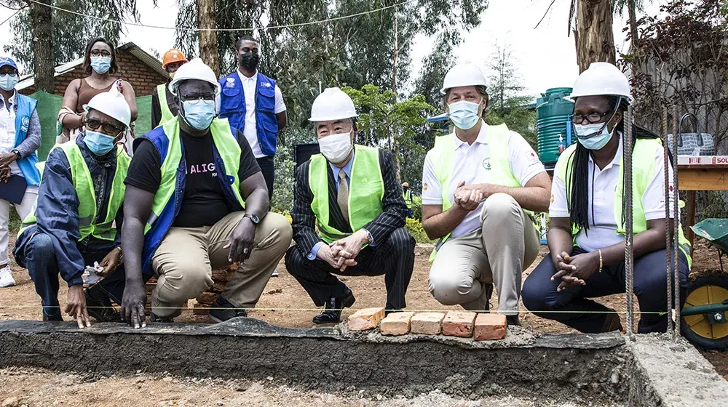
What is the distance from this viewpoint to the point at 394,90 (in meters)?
25.4

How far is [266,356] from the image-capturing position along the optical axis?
2.76 m

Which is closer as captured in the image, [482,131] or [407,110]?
[482,131]

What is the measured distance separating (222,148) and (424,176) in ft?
3.88

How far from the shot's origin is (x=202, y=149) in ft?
11.5

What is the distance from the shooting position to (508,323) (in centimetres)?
286

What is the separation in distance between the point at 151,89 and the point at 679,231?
1774 cm

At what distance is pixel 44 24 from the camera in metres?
10.3

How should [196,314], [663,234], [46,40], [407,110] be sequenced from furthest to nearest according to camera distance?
[407,110] → [46,40] → [196,314] → [663,234]

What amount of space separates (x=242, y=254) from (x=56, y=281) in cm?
100

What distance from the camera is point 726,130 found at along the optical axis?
7.82m

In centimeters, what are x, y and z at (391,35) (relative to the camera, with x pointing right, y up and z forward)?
(121, 748, 2716)

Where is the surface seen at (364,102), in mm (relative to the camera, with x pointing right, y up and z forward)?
(10, 2909, 17531)

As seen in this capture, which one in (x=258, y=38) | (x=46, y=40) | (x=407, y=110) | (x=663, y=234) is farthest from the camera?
(x=407, y=110)

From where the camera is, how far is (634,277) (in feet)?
9.22

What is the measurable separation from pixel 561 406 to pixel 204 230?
2.19m

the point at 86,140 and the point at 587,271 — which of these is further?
the point at 86,140

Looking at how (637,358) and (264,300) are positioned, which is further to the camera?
(264,300)

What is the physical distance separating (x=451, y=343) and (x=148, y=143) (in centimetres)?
198

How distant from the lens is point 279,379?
9.05 ft

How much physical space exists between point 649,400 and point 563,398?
532mm

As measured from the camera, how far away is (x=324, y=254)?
348cm

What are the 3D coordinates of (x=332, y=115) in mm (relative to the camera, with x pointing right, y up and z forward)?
(-189, 527, 3645)
